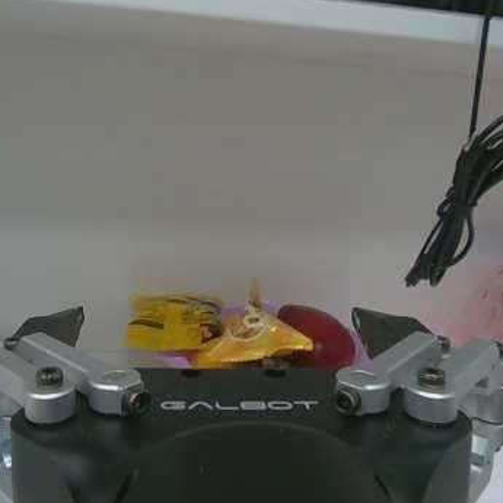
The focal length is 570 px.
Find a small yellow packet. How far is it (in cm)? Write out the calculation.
Position in the image: (171, 322)
Edge pixels: (129, 322), (220, 322)
Size in pixels = 220 - 129 = 91 px
Real size ~ 8.3 cm
Distance from the camera = focal length * real size / size in pixels = 570 * 8.3 / 91 = 52.0 cm
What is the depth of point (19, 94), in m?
0.562
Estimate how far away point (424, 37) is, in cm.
36.8
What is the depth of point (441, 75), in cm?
62.4
